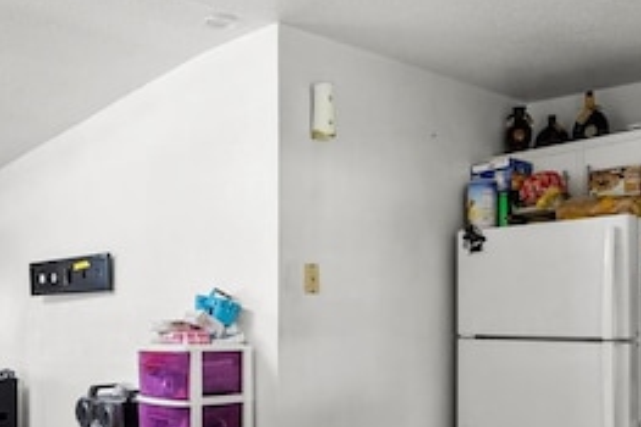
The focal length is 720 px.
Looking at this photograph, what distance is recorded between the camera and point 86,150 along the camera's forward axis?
4.06 m

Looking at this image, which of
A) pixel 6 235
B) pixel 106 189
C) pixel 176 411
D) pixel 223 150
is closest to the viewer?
pixel 176 411

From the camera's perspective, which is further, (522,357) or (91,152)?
(91,152)

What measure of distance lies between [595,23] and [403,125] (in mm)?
821

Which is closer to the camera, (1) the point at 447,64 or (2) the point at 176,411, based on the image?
(2) the point at 176,411

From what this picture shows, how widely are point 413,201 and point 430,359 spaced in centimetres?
75

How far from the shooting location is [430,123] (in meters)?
3.70

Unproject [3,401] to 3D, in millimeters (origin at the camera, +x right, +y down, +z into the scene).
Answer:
(-1979, 1162, 4142)

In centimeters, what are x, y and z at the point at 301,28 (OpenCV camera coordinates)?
(-10, -72, 306)

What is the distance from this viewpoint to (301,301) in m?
2.93

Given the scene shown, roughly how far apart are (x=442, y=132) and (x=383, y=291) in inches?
35.2

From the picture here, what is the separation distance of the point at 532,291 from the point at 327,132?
3.78ft

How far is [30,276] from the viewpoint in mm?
4487

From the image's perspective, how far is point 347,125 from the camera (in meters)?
3.25

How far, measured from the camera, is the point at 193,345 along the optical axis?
2.70m

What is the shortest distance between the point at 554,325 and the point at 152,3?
2.11m

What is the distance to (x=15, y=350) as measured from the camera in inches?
183

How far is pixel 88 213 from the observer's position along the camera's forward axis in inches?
158

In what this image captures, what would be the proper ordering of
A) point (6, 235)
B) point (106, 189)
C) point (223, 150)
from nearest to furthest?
point (223, 150) → point (106, 189) → point (6, 235)

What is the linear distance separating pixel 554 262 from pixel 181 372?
168 cm

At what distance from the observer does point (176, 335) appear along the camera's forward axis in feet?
9.30

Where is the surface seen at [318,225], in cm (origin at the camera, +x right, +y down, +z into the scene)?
(-2, 6, 304)

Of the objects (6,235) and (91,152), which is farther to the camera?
(6,235)
